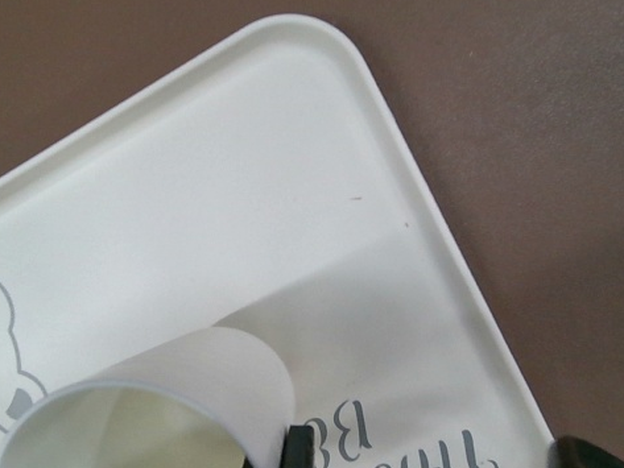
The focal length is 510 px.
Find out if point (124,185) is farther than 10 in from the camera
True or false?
false
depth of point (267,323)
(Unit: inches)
approx. 8.3 in
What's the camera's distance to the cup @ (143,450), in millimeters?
approx. 181 mm
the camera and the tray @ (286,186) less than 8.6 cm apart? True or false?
false
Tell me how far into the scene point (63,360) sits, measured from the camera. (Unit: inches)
approx. 8.9 in
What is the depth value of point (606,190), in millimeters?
approx. 192 mm
